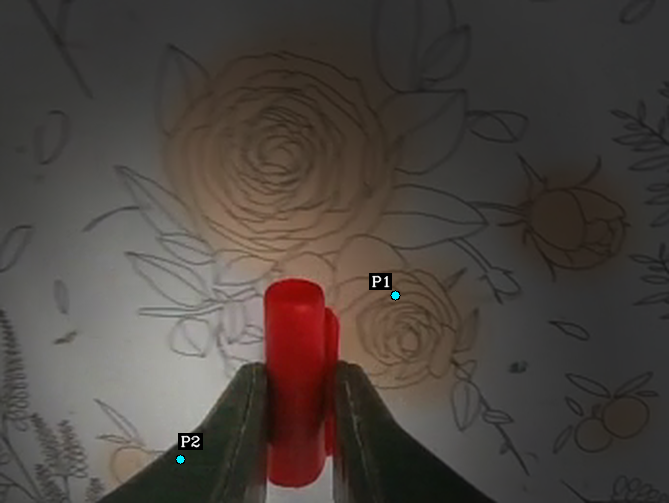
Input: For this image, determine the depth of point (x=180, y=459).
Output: That's 0.094 meters.
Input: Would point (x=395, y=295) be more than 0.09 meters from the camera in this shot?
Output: yes
